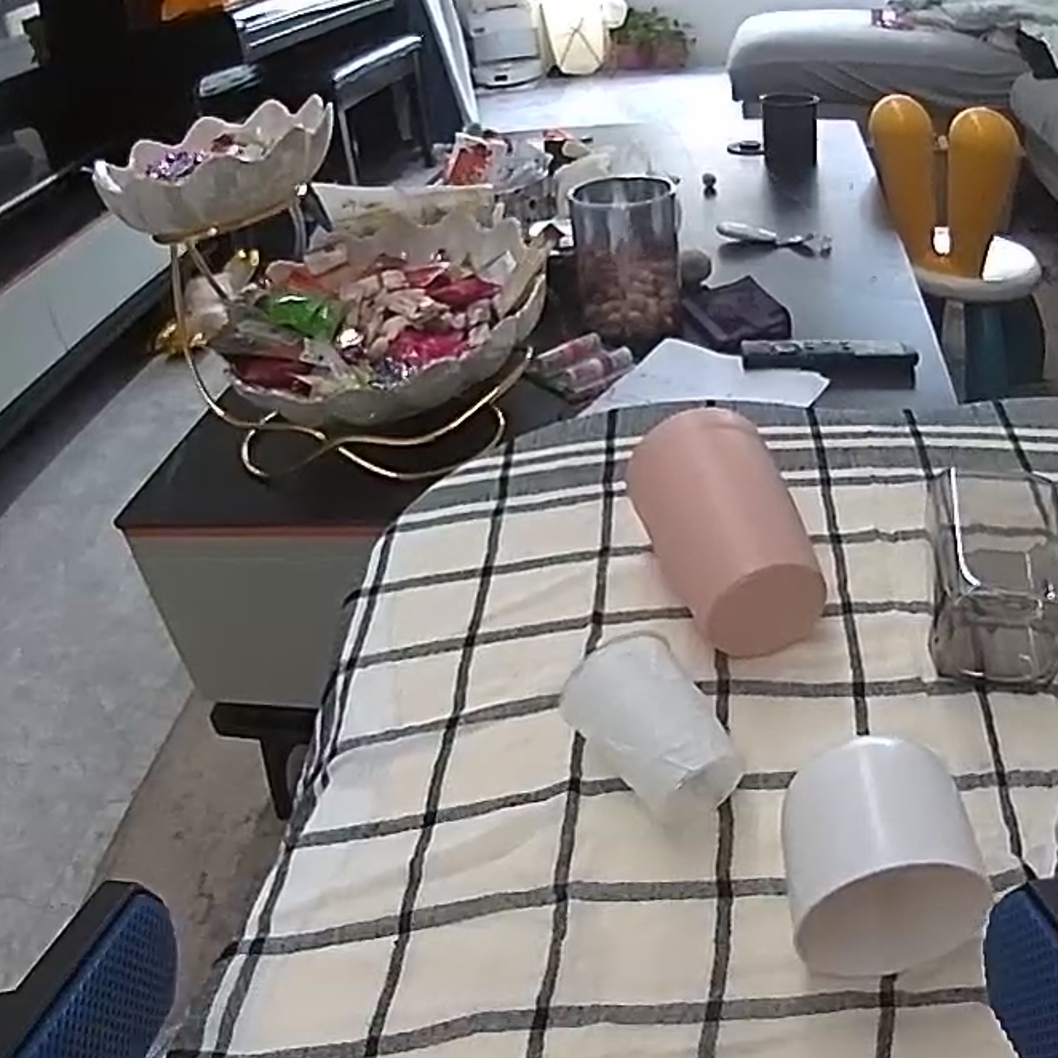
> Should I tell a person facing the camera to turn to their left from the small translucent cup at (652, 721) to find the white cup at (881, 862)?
Yes.
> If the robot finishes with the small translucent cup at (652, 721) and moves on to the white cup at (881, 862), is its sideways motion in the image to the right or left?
Right.
